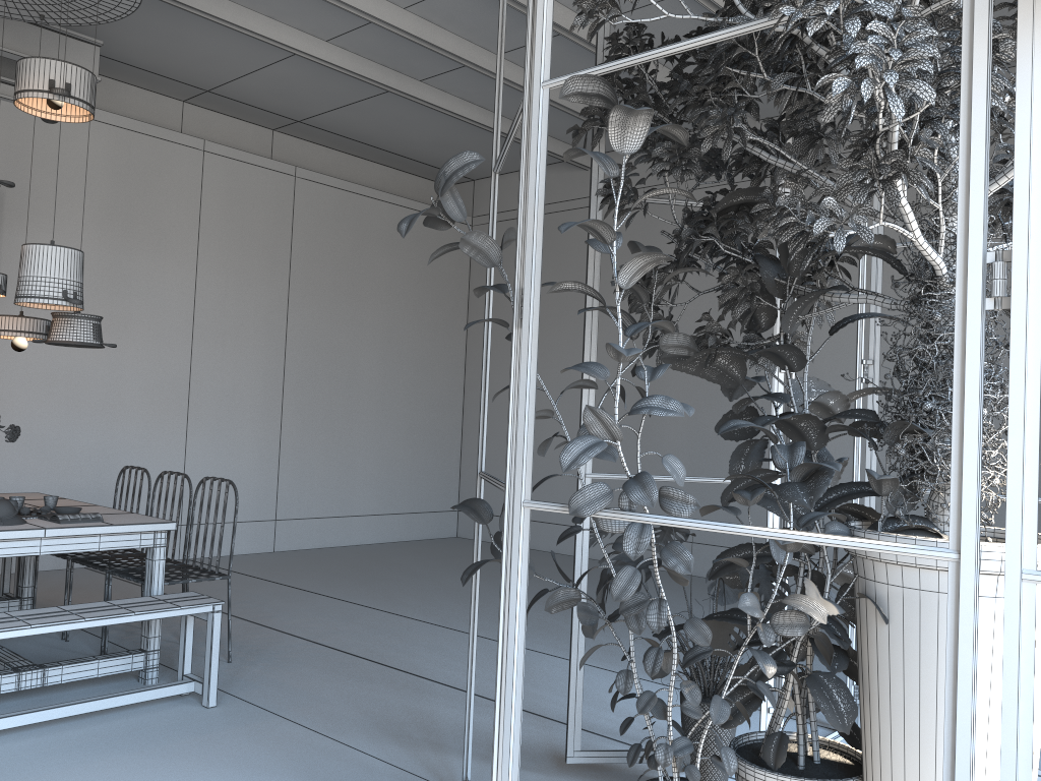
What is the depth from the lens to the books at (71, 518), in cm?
432.6
